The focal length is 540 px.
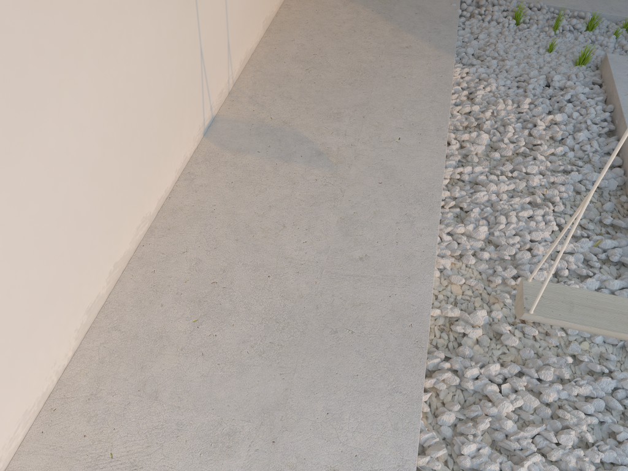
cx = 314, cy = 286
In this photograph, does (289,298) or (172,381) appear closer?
(172,381)

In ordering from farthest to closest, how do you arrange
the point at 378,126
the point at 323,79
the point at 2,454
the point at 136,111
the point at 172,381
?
the point at 323,79 → the point at 378,126 → the point at 136,111 → the point at 172,381 → the point at 2,454

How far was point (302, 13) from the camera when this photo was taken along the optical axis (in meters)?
3.26

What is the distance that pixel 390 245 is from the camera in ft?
6.78

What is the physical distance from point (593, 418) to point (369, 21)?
2.61m

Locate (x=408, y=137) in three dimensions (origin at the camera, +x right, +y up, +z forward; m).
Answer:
(0.44, 0.69, 2.52)

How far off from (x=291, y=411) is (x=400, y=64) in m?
2.14

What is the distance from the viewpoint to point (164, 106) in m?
1.96

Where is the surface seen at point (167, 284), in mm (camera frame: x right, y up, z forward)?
(-506, 6, 1874)

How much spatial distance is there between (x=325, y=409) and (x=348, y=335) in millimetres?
282

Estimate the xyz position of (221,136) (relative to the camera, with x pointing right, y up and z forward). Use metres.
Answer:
(-0.42, 0.67, 2.43)

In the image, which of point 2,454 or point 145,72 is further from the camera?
point 145,72

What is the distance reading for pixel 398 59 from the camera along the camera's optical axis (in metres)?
2.98

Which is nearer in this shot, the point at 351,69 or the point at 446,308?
the point at 446,308

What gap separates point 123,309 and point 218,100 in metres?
1.21

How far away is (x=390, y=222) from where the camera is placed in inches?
84.5

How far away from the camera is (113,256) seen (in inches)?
71.0

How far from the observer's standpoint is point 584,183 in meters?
2.44

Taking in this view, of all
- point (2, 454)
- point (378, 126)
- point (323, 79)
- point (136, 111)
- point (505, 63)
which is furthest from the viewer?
point (505, 63)

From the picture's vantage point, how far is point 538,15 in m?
3.38

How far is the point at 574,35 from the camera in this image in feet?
11.0

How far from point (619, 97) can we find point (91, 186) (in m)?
2.59

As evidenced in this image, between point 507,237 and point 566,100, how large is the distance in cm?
120
